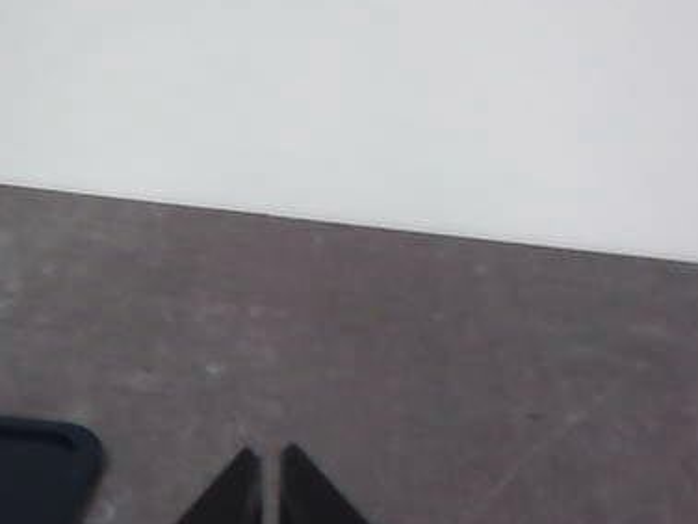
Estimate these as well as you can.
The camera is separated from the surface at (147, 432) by 16.7 in.
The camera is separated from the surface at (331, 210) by 29.0 in.
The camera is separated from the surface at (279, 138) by 28.0 in.
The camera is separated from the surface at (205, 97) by 27.5 in.
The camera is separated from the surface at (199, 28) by 26.6 in.
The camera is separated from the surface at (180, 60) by 27.0 in.
